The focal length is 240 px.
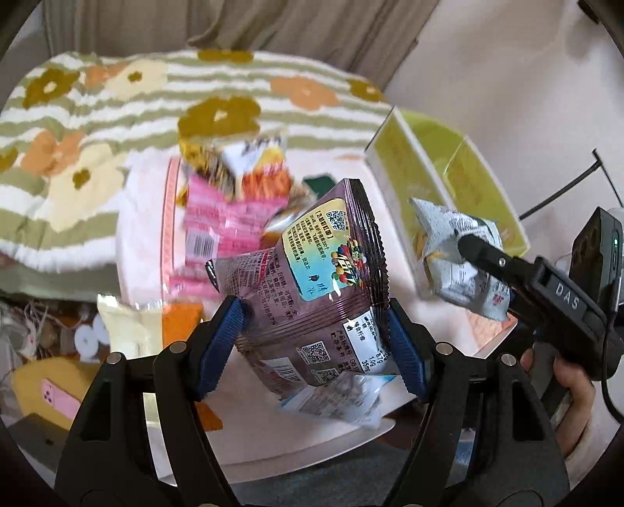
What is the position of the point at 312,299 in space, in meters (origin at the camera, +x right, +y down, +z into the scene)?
(0.000, 0.025, 0.098)

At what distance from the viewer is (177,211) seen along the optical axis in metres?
0.275

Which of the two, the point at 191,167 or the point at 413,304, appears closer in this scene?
the point at 191,167

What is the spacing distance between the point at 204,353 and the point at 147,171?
325mm

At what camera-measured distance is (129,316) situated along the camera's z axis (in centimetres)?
14.6

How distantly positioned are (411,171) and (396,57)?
131.2 cm

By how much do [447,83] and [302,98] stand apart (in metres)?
0.767

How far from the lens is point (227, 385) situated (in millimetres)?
206

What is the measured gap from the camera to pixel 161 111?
22.34 inches

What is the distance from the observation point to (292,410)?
194 millimetres

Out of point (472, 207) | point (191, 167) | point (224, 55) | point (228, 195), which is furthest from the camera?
point (224, 55)

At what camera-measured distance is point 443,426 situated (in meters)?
0.039

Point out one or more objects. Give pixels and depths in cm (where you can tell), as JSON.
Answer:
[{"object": "blue-and-yellow label", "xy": [312, 281], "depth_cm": 10.1}, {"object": "green-and-white striped floral blanket", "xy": [117, 117]}, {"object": "white table", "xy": [351, 437], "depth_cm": 20.0}]

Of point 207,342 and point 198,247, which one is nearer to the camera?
point 207,342

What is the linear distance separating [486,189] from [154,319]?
1.981ft

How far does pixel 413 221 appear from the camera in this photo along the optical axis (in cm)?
34.8

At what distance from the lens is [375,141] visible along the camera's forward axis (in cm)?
41.8

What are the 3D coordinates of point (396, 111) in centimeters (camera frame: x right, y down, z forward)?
(14.6, -22.0, 35.3)
